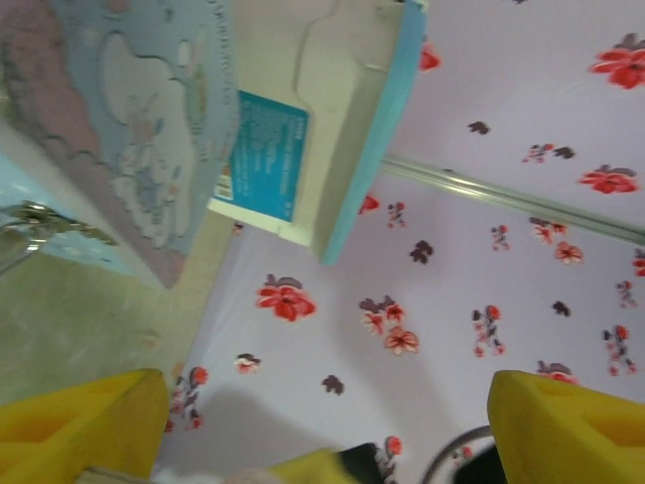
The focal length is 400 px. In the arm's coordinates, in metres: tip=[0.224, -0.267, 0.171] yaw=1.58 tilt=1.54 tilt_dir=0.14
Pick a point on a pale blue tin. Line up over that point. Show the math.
Pale blue tin: pixel (131, 151)
Where the gripper would land: left of the picture
Gap right in the picture ≈ 0.021 m
Gap up in the picture ≈ -0.063 m
Picture right, in the arm's axes = (cos(yaw), sin(yaw)) = (cos(1.58), sin(1.58)) = (-0.009, 1.000)
Picture up, in the arm's axes = (-sin(yaw), cos(yaw)) = (-1.000, -0.009)
Move = gap right × picture right + gap up × picture up = 0.021 × (-0.009, 1.000) + (-0.063) × (-1.000, -0.009) = (0.063, 0.022) m
Target = tip + move = (0.224, -0.267) + (0.063, 0.022) = (0.287, -0.245) m
Distance to move = √(0.063² + 0.022²) = 0.067 m
Lined up before moving (within 0.02 m)? 0.067 ≥ 0.02, so no
